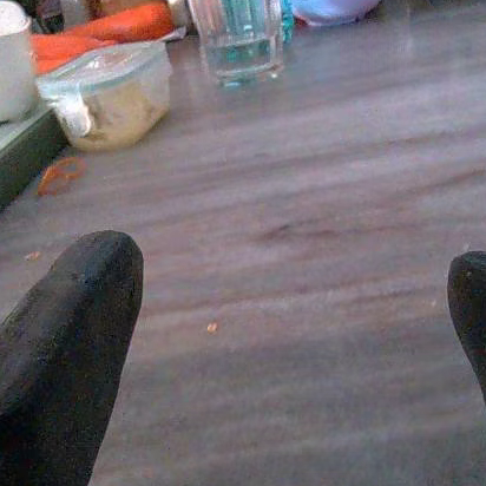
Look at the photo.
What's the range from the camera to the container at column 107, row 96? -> approximately 27.2cm
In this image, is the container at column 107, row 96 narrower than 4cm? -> no
